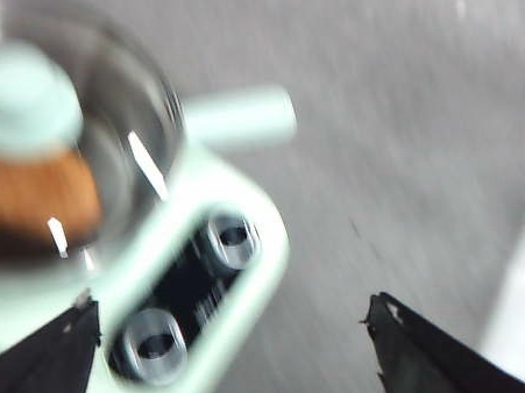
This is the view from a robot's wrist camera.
(1) Distance the end effector must still advance to come level with the orange-brown potato at pixel (7, 191)? (in millimeters)
Solution: Approx. 124mm.
(2) Tell me whether the orange-brown potato at pixel (7, 191) sits left of the fingers. (Y/N)
Solution: Y
